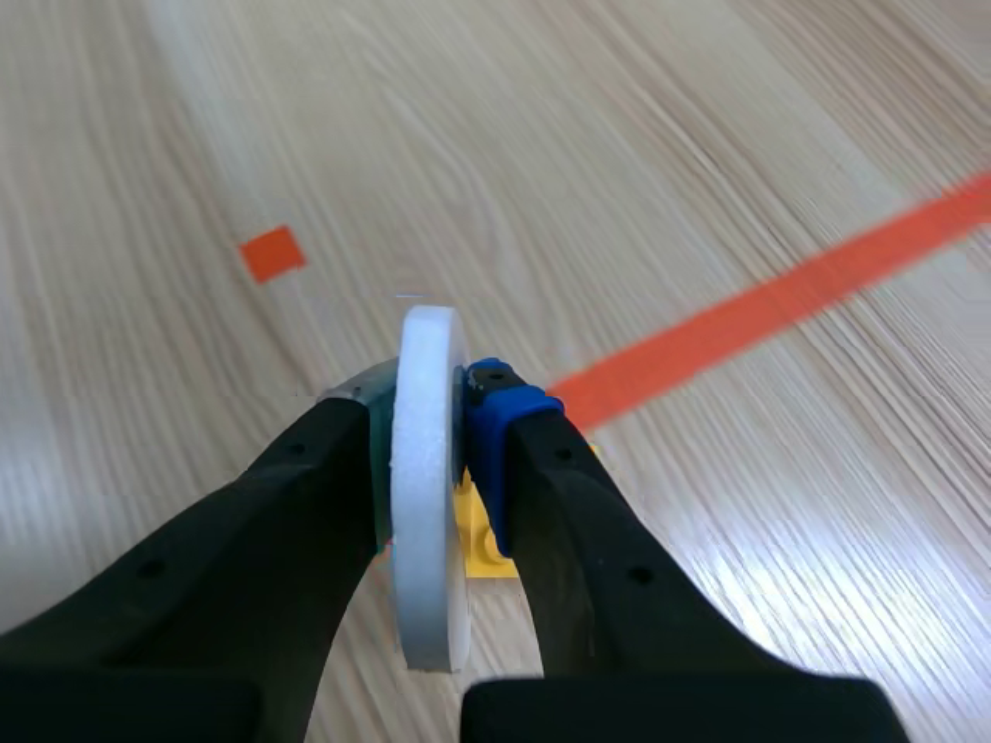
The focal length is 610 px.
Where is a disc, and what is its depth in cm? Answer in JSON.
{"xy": [429, 497], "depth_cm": 9.0}
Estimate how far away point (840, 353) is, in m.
0.224
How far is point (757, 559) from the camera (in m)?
0.192
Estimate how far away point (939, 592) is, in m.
0.192
